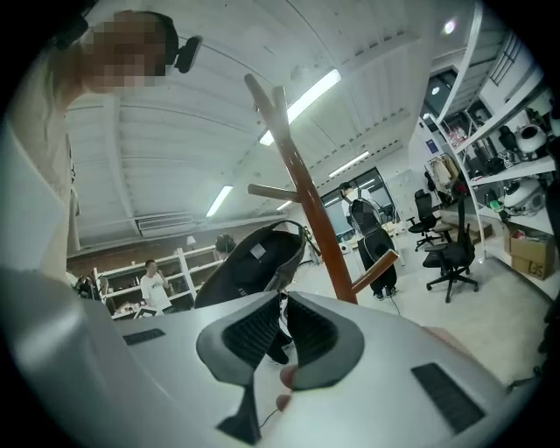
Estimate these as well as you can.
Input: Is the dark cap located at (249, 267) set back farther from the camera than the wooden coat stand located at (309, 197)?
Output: yes
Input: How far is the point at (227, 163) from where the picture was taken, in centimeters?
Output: 208.4 cm
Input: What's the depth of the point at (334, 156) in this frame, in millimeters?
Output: 3052 mm
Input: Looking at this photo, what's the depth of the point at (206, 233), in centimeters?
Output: 377.8 cm
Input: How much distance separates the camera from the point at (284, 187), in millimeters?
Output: 4135 mm
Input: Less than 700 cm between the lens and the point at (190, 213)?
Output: yes
